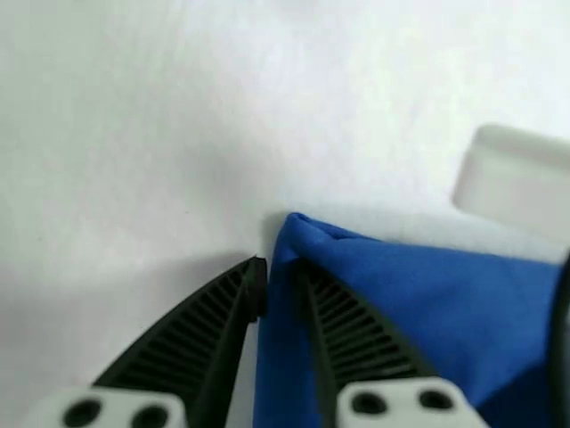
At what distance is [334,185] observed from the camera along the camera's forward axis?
0.124 metres

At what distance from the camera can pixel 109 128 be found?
4.56 inches

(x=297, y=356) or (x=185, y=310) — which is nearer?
(x=185, y=310)

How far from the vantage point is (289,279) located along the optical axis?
127 millimetres

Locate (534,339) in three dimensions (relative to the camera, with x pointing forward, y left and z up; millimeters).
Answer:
(137, -85, -42)

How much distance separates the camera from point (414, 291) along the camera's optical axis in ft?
0.431

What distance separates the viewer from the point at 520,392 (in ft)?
0.459

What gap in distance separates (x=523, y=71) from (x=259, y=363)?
12.1 cm

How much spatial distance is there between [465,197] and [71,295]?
0.128 metres

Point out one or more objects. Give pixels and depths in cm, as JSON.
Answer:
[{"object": "blue shirt", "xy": [427, 312], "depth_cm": 13.4}]

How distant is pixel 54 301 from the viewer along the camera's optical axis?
12.7 centimetres

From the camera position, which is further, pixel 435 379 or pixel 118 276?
pixel 118 276

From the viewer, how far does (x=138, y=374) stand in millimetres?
83

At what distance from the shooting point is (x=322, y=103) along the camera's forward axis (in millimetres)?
117

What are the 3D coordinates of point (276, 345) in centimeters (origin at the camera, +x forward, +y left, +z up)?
(13.2, 0.3, -4.3)

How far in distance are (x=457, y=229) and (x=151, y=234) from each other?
9.6cm

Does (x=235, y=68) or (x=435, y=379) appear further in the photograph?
(x=235, y=68)

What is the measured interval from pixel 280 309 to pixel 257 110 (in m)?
0.063
